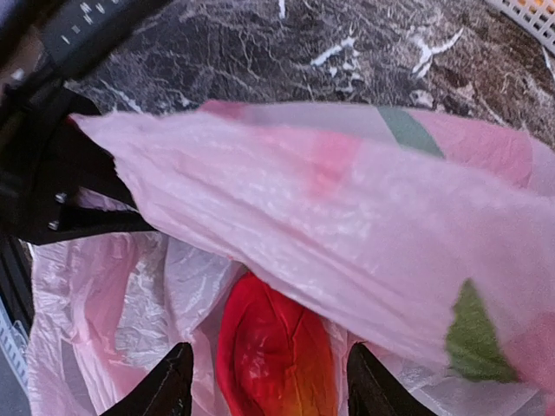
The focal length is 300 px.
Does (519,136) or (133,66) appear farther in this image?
(133,66)

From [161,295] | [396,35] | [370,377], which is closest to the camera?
[370,377]

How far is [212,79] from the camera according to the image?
20.3 centimetres

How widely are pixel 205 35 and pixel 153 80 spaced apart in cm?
5.6

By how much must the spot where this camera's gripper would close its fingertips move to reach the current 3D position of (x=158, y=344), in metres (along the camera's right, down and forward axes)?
(-0.061, 0.021, 0.048)

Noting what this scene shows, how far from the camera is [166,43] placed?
0.22m

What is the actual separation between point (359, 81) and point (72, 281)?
21.7cm

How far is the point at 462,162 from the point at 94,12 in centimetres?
20.1

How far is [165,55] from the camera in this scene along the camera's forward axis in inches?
8.58

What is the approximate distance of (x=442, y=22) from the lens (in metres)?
0.17

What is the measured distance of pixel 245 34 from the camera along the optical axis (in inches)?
8.04

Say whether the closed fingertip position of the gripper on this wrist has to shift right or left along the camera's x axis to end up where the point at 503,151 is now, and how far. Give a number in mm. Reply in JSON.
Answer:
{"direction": "right", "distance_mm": 156}

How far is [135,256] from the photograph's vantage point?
0.16 m

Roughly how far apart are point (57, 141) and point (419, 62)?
218 millimetres

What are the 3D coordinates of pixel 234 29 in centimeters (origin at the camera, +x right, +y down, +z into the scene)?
(-2.8, -14.4, 20.7)

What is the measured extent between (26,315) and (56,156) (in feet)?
0.78

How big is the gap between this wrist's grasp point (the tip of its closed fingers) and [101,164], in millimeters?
102

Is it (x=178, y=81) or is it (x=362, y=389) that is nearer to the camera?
(x=362, y=389)

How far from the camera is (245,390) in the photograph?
0.12 meters

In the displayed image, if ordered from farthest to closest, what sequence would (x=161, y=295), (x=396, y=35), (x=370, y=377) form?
(x=396, y=35), (x=161, y=295), (x=370, y=377)

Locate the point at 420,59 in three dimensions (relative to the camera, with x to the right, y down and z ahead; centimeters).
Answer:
(10.6, -10.5, 17.3)

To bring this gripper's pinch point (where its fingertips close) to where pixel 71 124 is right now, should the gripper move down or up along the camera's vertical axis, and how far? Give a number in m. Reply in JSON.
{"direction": "up", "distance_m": 0.087}

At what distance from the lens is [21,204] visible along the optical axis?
0.10 metres

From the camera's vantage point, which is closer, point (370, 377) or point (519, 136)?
point (370, 377)

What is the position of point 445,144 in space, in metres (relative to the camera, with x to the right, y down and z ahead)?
(0.112, -0.041, 0.164)

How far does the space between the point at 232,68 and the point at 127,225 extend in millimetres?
135

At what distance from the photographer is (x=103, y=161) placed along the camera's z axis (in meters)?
0.11
